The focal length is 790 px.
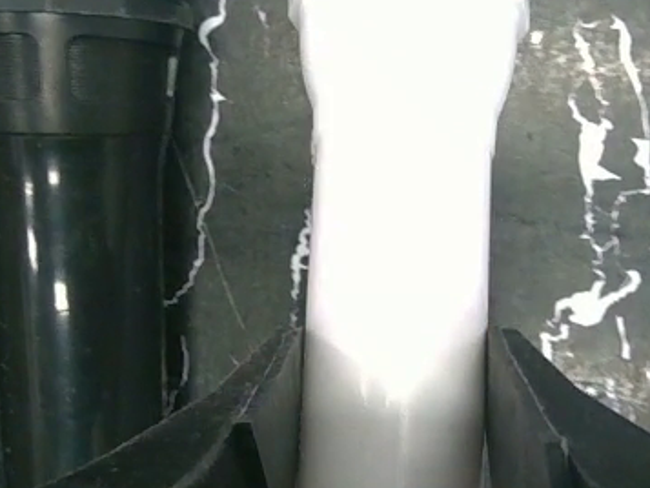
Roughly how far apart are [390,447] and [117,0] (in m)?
0.100

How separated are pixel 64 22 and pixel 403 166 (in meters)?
0.073

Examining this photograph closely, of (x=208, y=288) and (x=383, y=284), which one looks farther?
(x=208, y=288)

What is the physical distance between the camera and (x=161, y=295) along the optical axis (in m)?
0.189

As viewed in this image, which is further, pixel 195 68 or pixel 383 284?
pixel 195 68

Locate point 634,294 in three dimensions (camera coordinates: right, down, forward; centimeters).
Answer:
(7.9, 1.3, 19.5)

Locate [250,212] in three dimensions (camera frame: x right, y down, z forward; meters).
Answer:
(-0.018, -0.008, 0.202)

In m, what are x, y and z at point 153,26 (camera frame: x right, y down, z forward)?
(-0.034, -0.044, 0.165)

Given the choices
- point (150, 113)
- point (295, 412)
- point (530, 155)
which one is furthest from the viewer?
point (530, 155)

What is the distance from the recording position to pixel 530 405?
0.322 feet

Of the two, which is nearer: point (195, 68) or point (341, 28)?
point (341, 28)

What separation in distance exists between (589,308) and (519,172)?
0.039 metres

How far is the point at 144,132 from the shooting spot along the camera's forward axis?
0.568 feet

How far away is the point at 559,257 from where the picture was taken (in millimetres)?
195

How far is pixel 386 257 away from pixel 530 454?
0.052 metres

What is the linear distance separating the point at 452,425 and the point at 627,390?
8.7 centimetres

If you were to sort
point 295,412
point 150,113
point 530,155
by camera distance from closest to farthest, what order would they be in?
point 295,412, point 150,113, point 530,155

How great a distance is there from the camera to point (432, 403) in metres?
0.131

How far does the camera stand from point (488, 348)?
5.32 inches

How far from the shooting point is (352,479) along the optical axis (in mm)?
131

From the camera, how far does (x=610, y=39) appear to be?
0.187 metres

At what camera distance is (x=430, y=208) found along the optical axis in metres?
0.136
